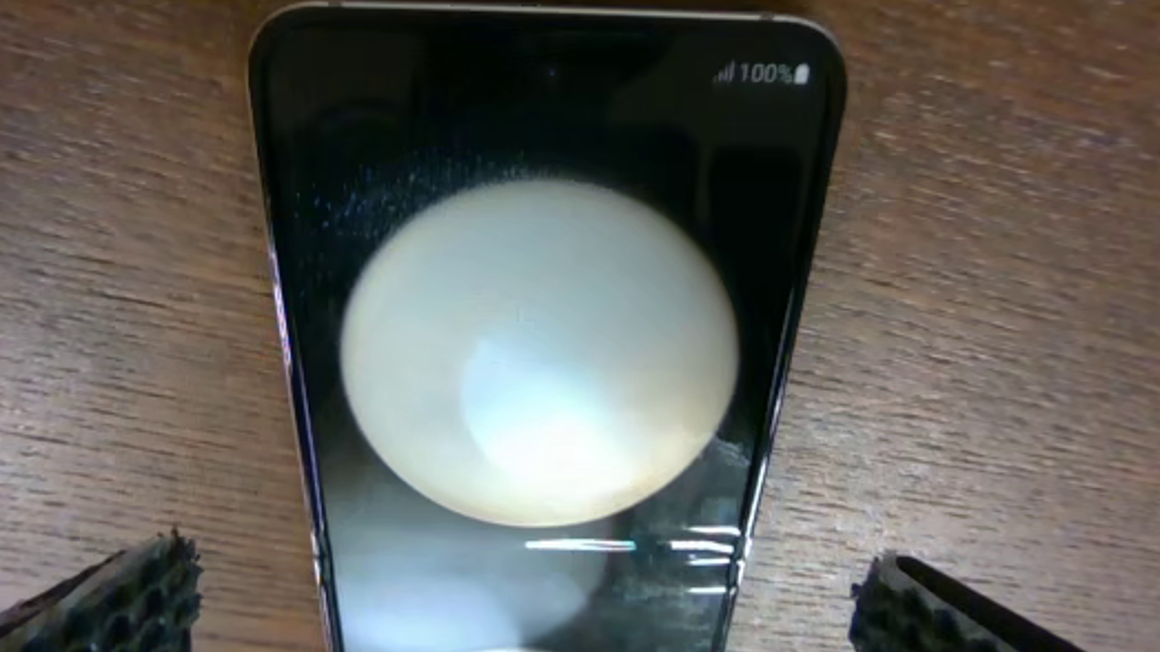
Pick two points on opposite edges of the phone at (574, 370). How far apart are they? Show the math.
Real span ≈ 7.3 cm
Endpoints: (287, 363), (784, 376)
Apparent span = √((784 − 287)² + (376 − 363)²) = 497 px
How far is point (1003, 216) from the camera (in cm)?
10.3
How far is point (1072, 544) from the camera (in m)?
0.130
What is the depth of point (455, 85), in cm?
8.6
